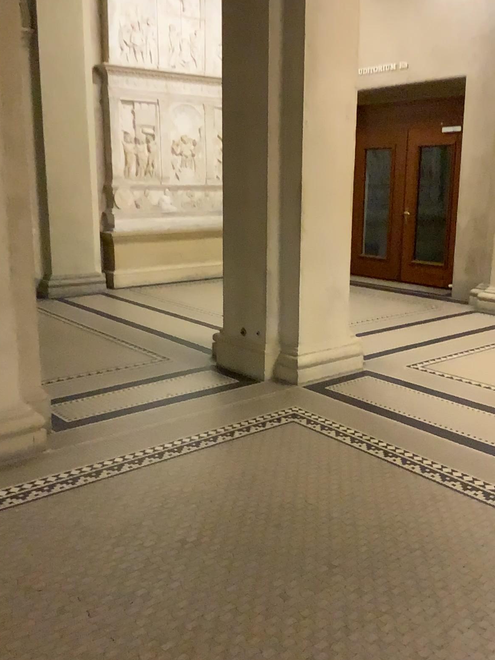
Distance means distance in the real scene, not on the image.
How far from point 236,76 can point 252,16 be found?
0.42 meters

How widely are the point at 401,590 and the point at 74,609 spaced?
1181mm

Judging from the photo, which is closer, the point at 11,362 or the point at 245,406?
the point at 11,362

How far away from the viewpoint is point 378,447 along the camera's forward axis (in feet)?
12.6

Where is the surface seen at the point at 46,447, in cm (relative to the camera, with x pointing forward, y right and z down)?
(380, -112, 66)

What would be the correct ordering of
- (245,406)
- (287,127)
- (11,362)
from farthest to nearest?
1. (287,127)
2. (245,406)
3. (11,362)

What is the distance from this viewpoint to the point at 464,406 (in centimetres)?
446

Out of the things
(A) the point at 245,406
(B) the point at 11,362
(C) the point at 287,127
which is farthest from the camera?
(C) the point at 287,127

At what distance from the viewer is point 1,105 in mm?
3471

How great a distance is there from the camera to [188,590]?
2520 millimetres

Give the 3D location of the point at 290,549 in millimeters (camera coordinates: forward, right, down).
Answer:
(2802, 176, 903)

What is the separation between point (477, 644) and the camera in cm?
223

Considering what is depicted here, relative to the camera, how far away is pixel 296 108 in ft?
15.5

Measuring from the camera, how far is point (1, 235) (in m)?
3.58

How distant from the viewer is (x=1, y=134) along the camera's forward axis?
11.4 feet

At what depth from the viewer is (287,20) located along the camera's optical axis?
15.1 feet

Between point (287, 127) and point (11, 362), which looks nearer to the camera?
point (11, 362)

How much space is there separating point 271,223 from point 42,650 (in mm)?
3337

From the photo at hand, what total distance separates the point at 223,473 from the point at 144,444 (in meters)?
0.57

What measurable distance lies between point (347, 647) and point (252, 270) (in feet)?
10.3

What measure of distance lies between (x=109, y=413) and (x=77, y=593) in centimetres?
190

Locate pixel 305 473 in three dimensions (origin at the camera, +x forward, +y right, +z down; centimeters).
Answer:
(352, 30, 74)
